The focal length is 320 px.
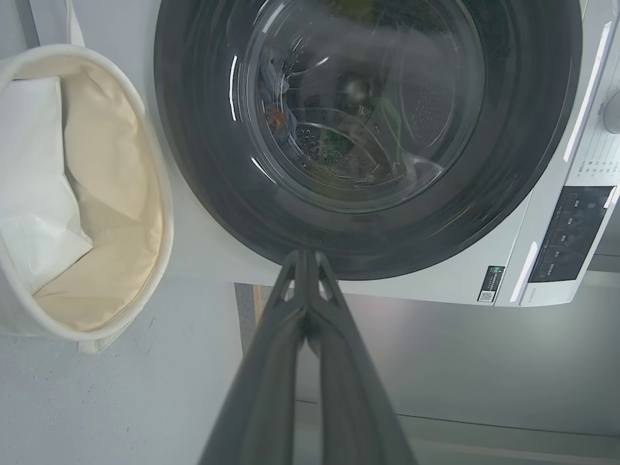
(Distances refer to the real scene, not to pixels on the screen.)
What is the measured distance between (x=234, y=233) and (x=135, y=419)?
0.669 metres

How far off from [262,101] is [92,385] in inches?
25.97

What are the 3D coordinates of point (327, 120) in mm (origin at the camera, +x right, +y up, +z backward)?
(25, 159, -441)

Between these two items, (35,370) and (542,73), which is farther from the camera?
(35,370)

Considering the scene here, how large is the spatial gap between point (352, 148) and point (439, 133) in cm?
11.6

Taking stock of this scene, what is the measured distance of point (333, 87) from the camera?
0.423m

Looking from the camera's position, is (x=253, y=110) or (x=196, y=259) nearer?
(x=253, y=110)

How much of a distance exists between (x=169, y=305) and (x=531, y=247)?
34.13 inches

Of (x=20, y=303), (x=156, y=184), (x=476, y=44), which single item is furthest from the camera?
(x=156, y=184)

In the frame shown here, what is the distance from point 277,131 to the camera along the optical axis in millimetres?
447

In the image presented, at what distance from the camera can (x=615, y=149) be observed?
364mm

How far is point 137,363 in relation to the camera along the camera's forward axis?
2.596ft

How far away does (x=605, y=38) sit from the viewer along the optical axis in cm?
30.7

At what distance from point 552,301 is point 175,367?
0.976 metres

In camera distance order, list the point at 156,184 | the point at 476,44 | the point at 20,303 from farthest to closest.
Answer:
the point at 156,184 > the point at 476,44 > the point at 20,303

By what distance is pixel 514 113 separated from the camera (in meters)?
0.341

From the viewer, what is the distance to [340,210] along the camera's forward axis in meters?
0.439

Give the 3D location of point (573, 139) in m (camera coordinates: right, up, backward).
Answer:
(0.318, 0.112, -0.361)

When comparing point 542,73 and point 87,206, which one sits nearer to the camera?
point 542,73

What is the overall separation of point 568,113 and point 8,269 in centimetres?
54.5

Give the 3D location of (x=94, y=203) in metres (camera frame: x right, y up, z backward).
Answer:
(-0.328, 0.045, -0.479)

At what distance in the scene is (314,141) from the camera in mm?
452

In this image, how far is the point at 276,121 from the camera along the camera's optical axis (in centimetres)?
44.3
